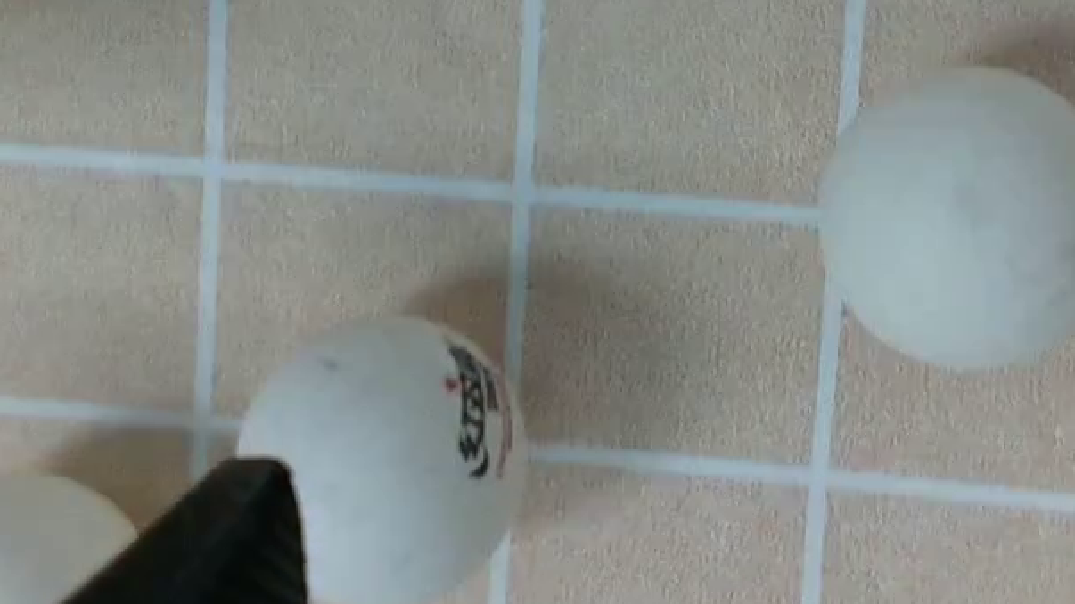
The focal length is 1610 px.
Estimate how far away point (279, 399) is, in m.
0.216
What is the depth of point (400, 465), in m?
0.210
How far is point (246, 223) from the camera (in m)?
0.247
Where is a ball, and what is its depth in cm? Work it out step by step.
Pixel: (970, 198)
Edge pixels: (971, 70), (971, 367)
Span in pixels = 367 - 70 = 297 px
True span ~ 3.8 cm
Depth = focal length * true span / span in pixels = 1610 * 3.8 / 297 = 20.6 cm
